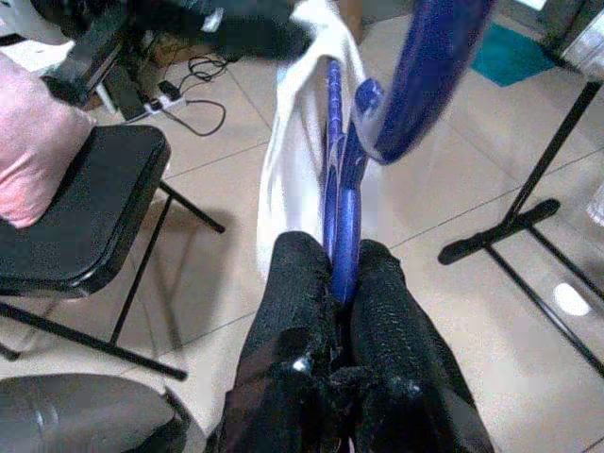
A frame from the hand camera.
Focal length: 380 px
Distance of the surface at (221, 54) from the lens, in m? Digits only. 0.178
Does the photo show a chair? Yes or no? yes
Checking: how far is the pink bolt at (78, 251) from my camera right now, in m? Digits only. not found
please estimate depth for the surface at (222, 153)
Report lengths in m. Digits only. 1.181
